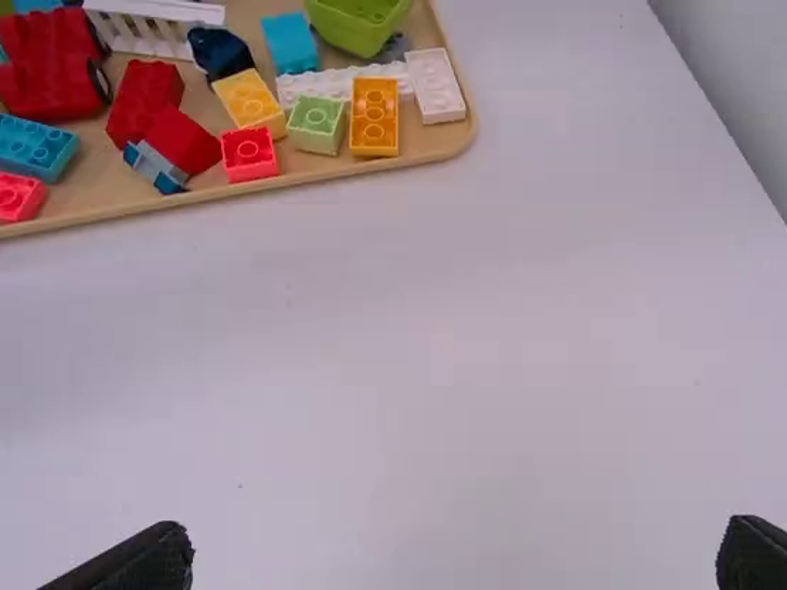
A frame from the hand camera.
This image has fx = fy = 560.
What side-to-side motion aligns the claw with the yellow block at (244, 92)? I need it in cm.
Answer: 15 to the left
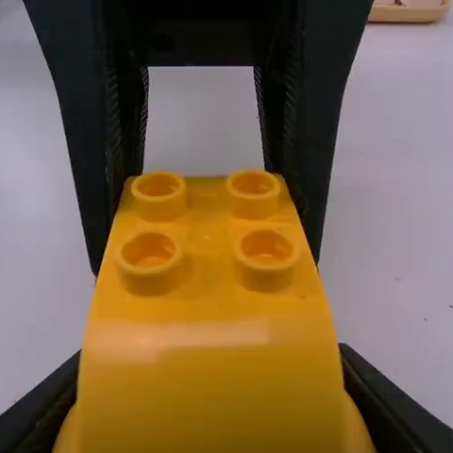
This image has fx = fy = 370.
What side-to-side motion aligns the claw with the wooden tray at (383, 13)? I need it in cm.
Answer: 15 to the right
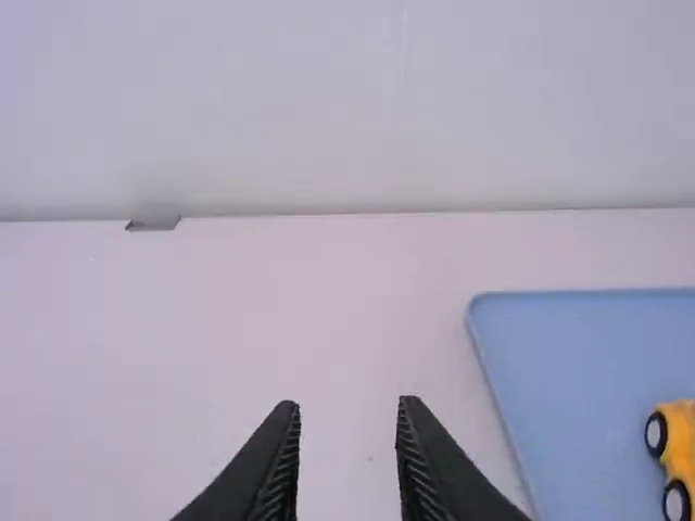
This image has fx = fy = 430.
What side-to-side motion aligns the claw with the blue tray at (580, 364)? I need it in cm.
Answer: 19 to the right
